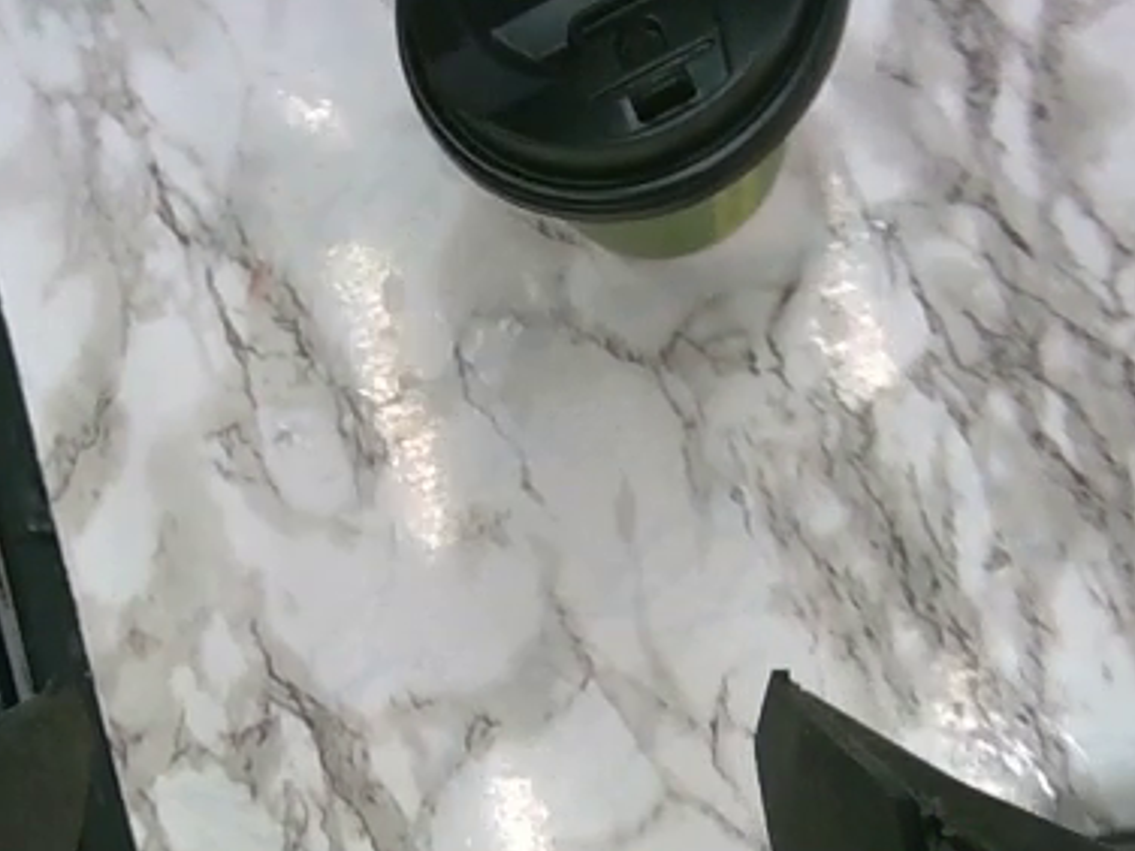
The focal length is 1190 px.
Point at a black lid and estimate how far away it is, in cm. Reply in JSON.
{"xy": [623, 1], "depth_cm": 22.3}
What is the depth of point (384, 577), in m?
0.362
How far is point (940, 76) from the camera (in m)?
0.317
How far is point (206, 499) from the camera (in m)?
0.378
